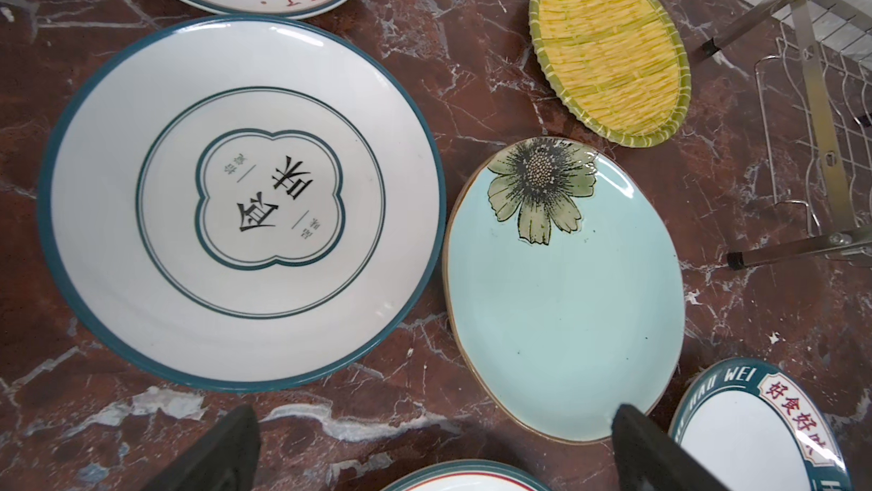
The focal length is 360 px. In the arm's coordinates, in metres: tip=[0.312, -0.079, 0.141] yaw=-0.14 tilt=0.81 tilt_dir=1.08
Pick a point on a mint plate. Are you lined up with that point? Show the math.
Mint plate: at (567, 319)
Where the gripper would land, going straight down: (360, 377)
Gap right in the image ~ 0.147 m
Gap up in the image ~ 0.032 m
Image right, in the arm's axes = (cos(yaw), sin(yaw)) = (cos(-0.14), sin(-0.14)) = (0.990, -0.140)
Image up, in the arm's axes = (-sin(yaw), cos(yaw)) = (0.140, 0.990)
Move = gap right * image right + gap up * image up = 0.147 * (0.990, -0.140) + 0.032 * (0.140, 0.990) = (0.150, 0.011) m
Target = tip + move = (0.312, -0.079) + (0.150, 0.011) = (0.462, -0.068) m
Distance to move = sqrt(0.150**2 + 0.011**2) = 0.150 m
Lined up (within 0.02 m)? 0.150 >= 0.02, so no
